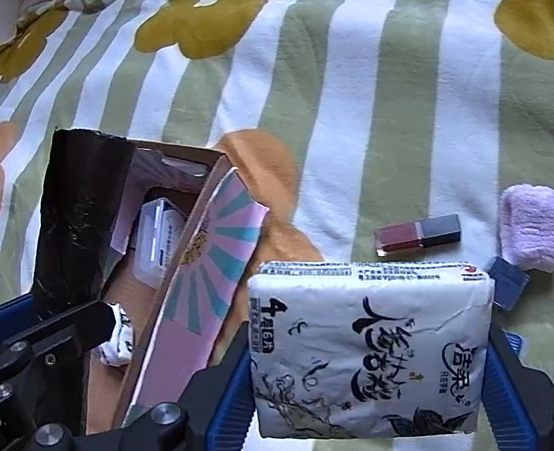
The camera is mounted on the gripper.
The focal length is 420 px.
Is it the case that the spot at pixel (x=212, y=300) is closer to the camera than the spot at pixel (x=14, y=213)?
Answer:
Yes.
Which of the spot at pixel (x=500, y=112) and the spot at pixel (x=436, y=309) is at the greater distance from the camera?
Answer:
The spot at pixel (x=500, y=112) is the farther one.
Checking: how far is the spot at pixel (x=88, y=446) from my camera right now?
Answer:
3.0in or so.
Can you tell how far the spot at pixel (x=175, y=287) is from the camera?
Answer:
About 13.4in.
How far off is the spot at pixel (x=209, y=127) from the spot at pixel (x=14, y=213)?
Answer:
About 14.0in.
